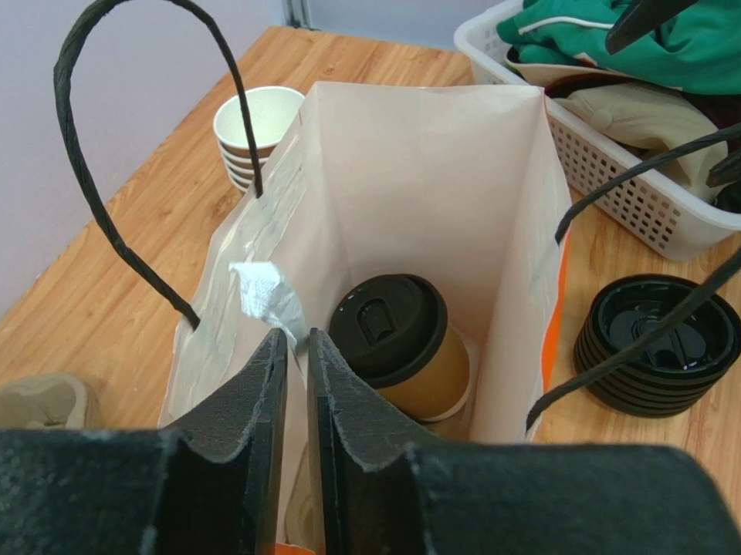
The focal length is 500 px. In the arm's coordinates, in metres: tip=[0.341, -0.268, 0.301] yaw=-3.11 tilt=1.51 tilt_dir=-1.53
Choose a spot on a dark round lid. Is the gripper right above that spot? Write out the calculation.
Dark round lid: pixel (390, 314)
Spot straight below the gripper: (377, 530)
Offset right in the image ~ 0.027 m
Offset up in the image ~ 0.107 m
Image right, in the arm's axes = (cos(yaw), sin(yaw)) = (cos(-3.11), sin(-3.11)) = (-1.000, -0.032)
Image up, in the arm's axes = (-sin(yaw), cos(yaw)) = (0.032, -1.000)
Move = offset right * image right + offset up * image up = 0.027 * (-1.000, -0.032) + 0.107 * (0.032, -1.000) = (-0.024, -0.108) m
Target = tip + move = (0.341, -0.268) + (-0.024, -0.108) = (0.317, -0.376) m
Length of the move = sqrt((-0.024)**2 + (-0.108)**2) = 0.111 m
Lined up (within 0.02 m)? 0.111 >= 0.02, so no
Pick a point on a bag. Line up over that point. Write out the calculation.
Bag: pixel (414, 183)
Spot straight below the gripper: (377, 530)
Offset right in the image ~ 0.051 m
Offset up in the image ~ 0.147 m
Image right, in the arm's axes = (cos(yaw), sin(yaw)) = (cos(-3.11), sin(-3.11)) = (-1.000, -0.032)
Image up, in the arm's axes = (-sin(yaw), cos(yaw)) = (0.032, -1.000)
Move = offset right * image right + offset up * image up = 0.051 * (-1.000, -0.032) + 0.147 * (0.032, -1.000) = (-0.046, -0.149) m
Target = tip + move = (0.341, -0.268) + (-0.046, -0.149) = (0.295, -0.417) m
Length of the move = sqrt((-0.046)**2 + (-0.149)**2) = 0.156 m
Already lined up (within 0.02 m)? 0.156 >= 0.02, so no
